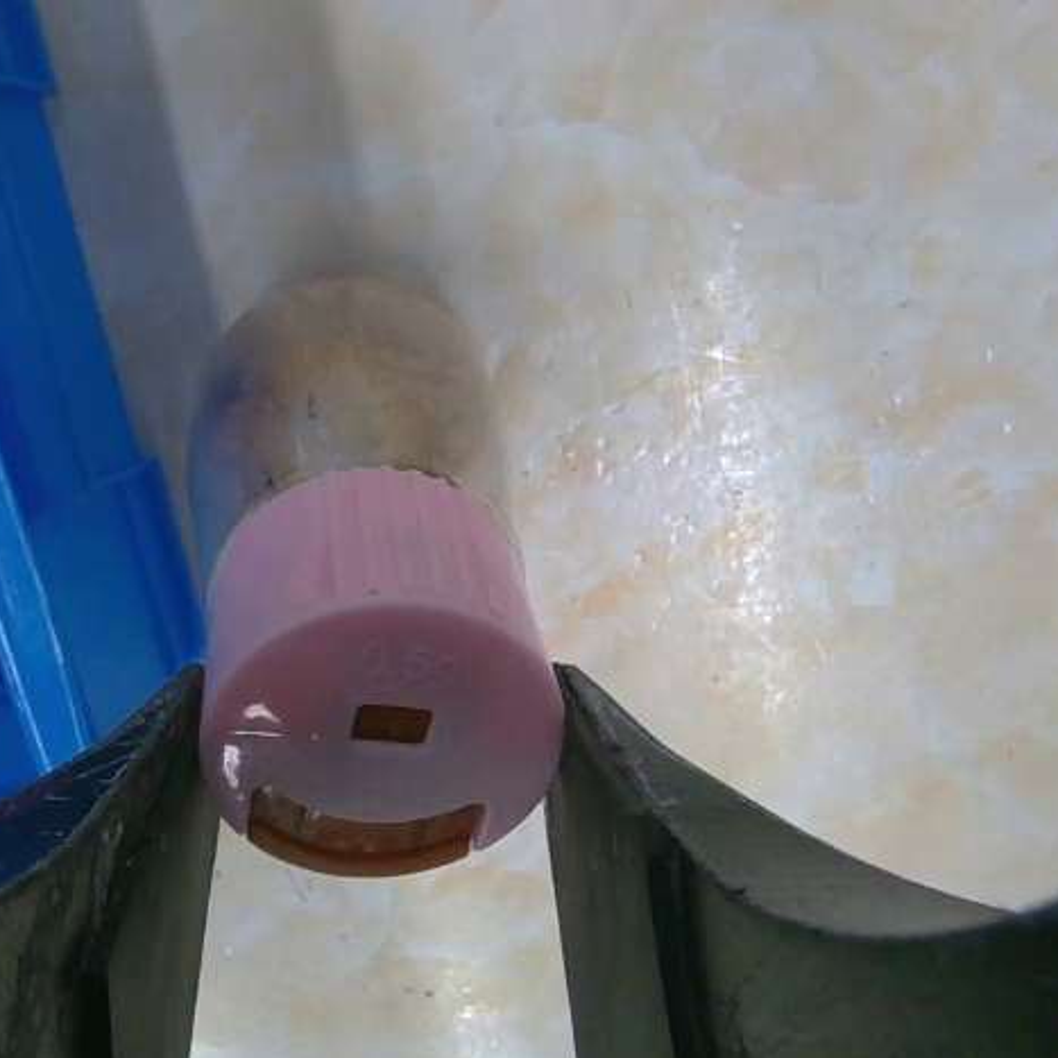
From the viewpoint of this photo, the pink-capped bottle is 11.7 centimeters away.
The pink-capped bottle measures 4.1 centimeters across.
